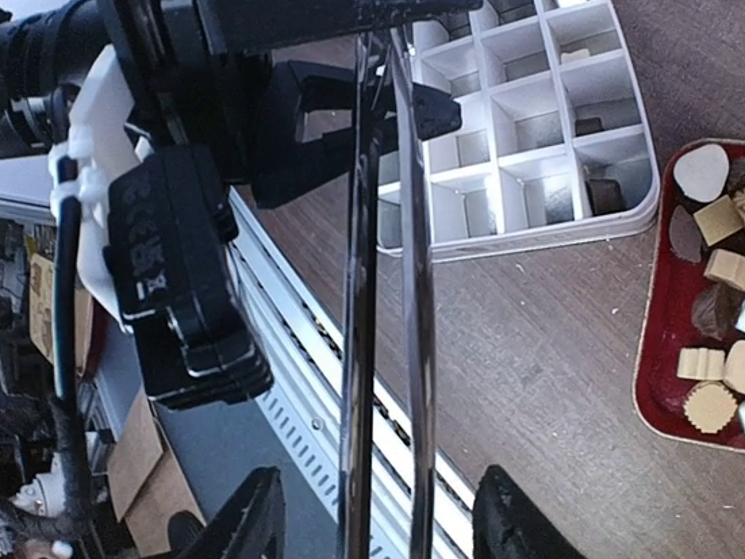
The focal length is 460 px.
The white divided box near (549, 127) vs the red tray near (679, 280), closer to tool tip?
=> The closer one is the red tray.
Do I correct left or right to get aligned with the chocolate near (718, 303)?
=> I'm going with right.
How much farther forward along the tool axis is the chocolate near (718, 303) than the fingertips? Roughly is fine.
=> 99 mm or so.
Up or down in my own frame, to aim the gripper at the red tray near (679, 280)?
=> Go down.
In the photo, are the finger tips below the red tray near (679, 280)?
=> Yes.
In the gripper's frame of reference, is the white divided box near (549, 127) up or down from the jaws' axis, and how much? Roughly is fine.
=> Move the gripper 44 mm up.
